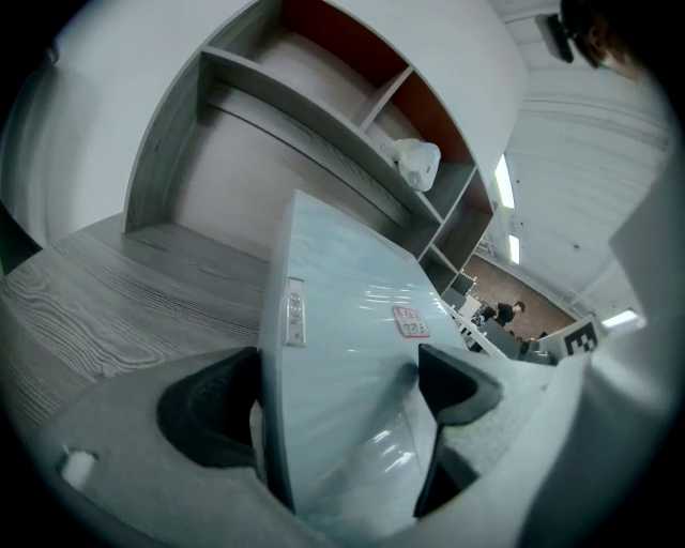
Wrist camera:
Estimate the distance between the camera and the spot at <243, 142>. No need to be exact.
Somewhere near 252 mm.
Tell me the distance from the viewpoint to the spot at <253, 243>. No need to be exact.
367 mm.
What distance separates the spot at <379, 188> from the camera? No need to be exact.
Approximately 395 mm.
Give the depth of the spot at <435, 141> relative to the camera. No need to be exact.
Estimated at 354 mm.
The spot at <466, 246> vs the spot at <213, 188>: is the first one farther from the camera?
yes
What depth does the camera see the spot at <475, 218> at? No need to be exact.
Roughly 517 mm from the viewpoint.
